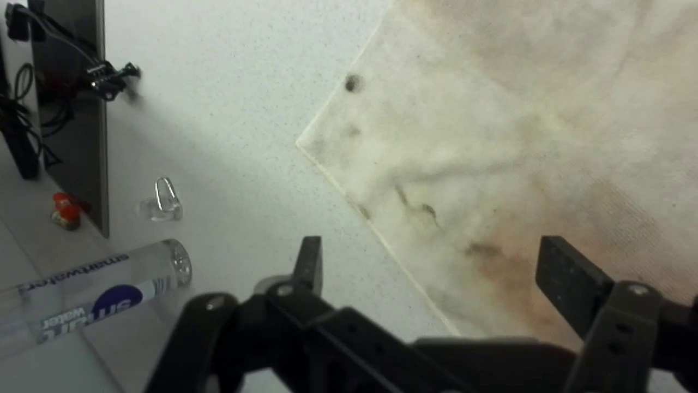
Checking: how far is the spot at x=603, y=323 from my camera right now (cm)? Digits only.
=> 9.3
camera to the spot at x=649, y=338 distance pls
Measure in cm. Digits only.
=> 8.8
The spot at x=491, y=183 nearer to the lens than the spot at x=228, y=33?
=> Yes
what depth is the spot at x=247, y=126 at
Measure in cm. Digits only.
=> 42.6
